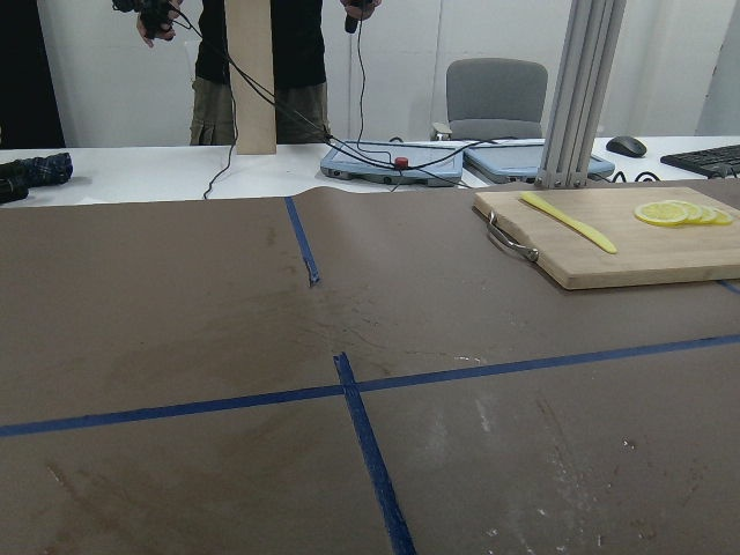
- what depth is the spot at pixel [13, 274] at
Report lengths in cm. No need to be exact. Just the number.
= 50
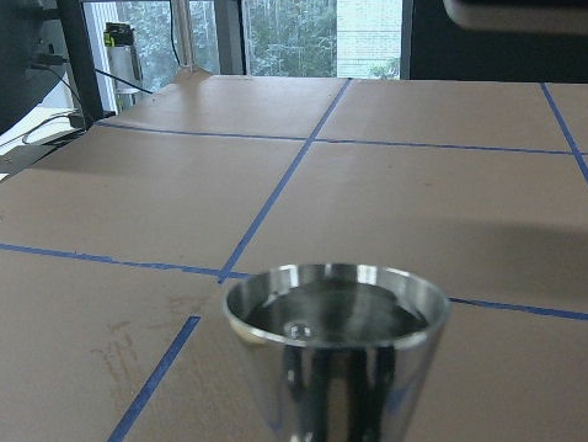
- what depth is the spot at pixel [33, 253] at
Report lengths in cm. No need to be exact. Just the number.
= 64
